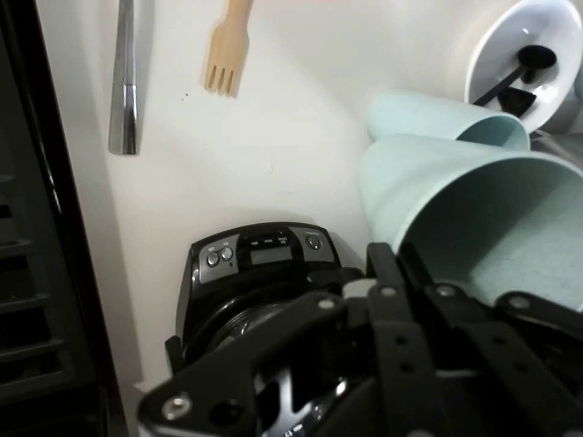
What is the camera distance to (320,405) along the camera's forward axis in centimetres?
11.7

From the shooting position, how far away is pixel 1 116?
28.3 centimetres

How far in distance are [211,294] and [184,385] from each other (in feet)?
0.96

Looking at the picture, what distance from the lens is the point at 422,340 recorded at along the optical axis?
3.80 inches

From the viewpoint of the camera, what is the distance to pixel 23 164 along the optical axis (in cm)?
30.1

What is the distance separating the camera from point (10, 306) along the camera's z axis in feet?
1.09

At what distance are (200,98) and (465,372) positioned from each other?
30.8 cm

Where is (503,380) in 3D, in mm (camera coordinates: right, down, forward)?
(40, 31, 83)

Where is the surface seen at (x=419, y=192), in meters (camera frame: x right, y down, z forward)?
(0.048, -0.010, 0.163)

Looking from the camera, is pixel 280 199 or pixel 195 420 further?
pixel 280 199

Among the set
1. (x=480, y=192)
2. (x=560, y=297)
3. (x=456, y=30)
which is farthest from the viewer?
(x=456, y=30)

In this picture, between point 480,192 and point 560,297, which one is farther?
point 480,192

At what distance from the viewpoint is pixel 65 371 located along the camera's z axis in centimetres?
39.1

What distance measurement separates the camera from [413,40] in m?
0.39

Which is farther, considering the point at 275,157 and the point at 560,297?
the point at 275,157

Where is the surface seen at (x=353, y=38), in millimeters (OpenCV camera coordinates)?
(52, -150, 369)

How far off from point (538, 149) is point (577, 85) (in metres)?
0.11

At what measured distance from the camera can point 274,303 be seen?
38.9cm

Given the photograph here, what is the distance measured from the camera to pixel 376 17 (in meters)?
0.37

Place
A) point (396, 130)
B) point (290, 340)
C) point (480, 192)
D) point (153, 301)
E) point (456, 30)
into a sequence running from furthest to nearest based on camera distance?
point (153, 301) → point (456, 30) → point (396, 130) → point (480, 192) → point (290, 340)

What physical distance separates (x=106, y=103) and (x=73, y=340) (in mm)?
195

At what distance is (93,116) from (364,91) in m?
0.22

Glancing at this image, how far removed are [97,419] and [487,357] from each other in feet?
1.40
